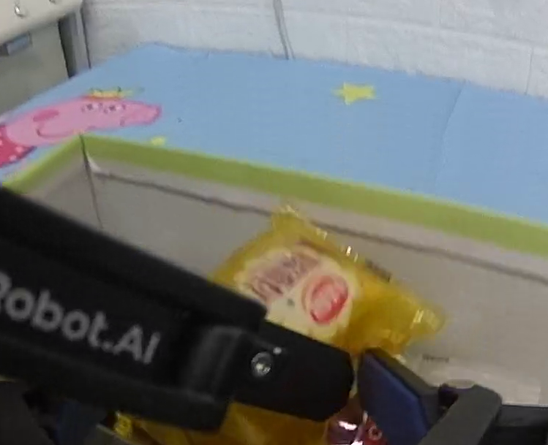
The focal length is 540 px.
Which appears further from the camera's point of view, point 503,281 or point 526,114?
point 526,114

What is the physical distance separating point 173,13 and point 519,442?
66.6 cm

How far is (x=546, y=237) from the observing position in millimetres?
176

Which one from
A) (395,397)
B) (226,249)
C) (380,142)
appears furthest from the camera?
(380,142)

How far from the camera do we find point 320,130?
451 millimetres

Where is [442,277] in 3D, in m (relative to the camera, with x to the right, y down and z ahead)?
(0.065, 0.021, 0.203)

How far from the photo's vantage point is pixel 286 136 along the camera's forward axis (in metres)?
0.447

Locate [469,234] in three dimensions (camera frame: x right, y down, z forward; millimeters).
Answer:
(71, 4, 189)

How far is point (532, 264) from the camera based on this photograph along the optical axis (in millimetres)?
183

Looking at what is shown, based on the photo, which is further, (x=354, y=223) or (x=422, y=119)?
(x=422, y=119)

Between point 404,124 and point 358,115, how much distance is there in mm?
42

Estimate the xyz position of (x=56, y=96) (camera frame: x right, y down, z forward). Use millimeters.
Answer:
(-241, -143, 565)

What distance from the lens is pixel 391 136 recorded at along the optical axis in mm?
441

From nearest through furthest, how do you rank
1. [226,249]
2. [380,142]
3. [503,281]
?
1. [503,281]
2. [226,249]
3. [380,142]

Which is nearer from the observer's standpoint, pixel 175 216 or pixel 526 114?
pixel 175 216

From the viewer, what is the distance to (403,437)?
0.111 meters

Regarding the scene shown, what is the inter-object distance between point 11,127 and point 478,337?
1.558 feet

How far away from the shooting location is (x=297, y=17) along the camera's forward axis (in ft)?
1.916

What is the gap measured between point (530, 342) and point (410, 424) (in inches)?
4.60

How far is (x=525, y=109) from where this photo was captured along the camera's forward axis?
1.577 feet

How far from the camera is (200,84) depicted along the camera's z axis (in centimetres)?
55.7

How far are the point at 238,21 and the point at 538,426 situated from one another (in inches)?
23.90

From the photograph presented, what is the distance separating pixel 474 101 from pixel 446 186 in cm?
16.9
